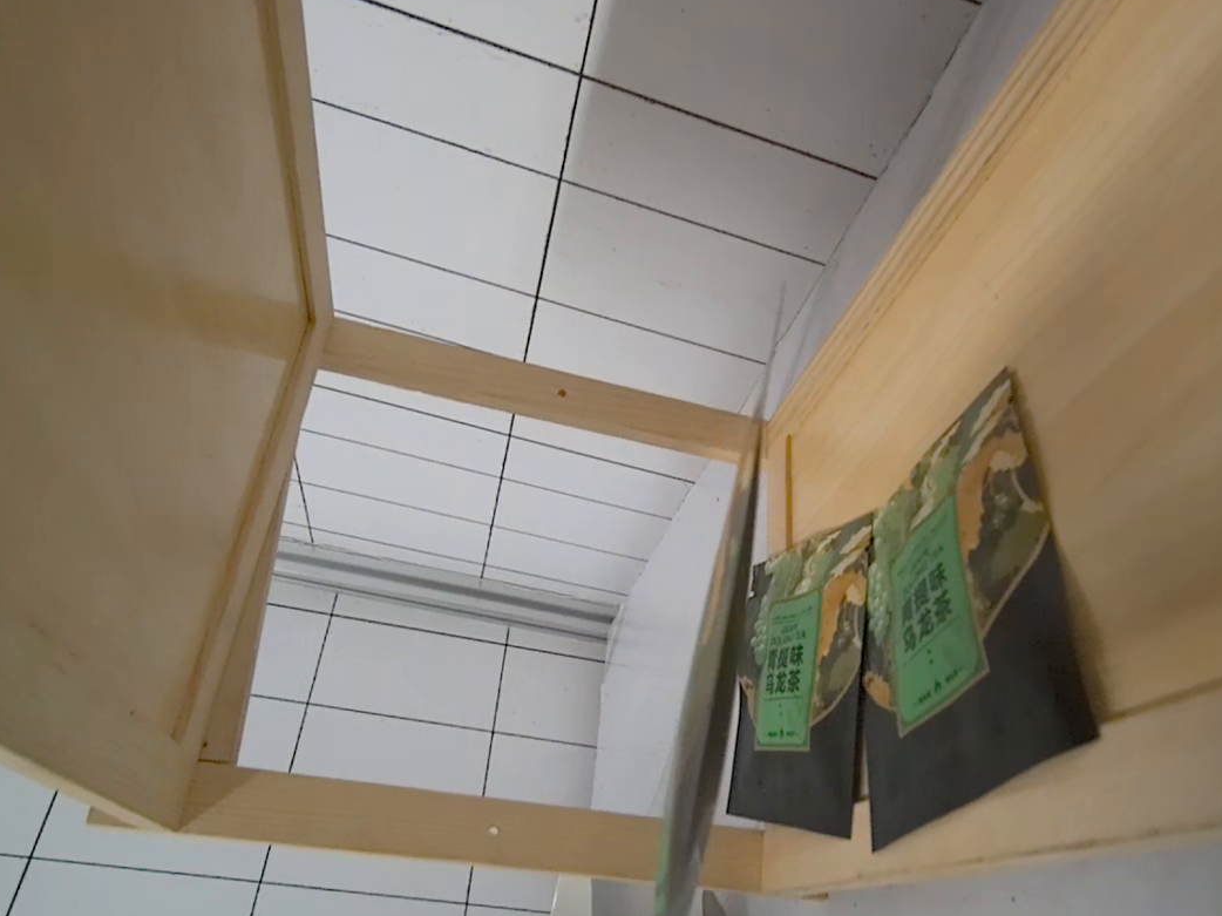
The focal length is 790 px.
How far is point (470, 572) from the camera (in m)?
0.785
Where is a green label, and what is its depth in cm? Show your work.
Location: (937, 638)
Opposite edges: (923, 522), (944, 706)
Apparent size = √((944 - 923)² + (706 - 522)²) = 185 px
Actual size ≈ 4.7 cm
Depth = focal length × actual size / apparent size = 790 × 4.7 / 185 = 20.1 cm
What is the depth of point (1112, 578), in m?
0.153
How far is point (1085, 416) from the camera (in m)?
0.167
